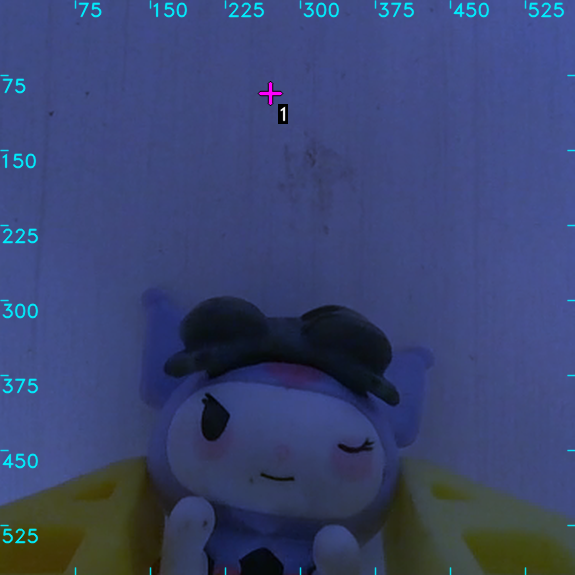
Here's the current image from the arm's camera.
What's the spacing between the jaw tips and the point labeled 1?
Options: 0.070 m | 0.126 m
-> 0.070 m
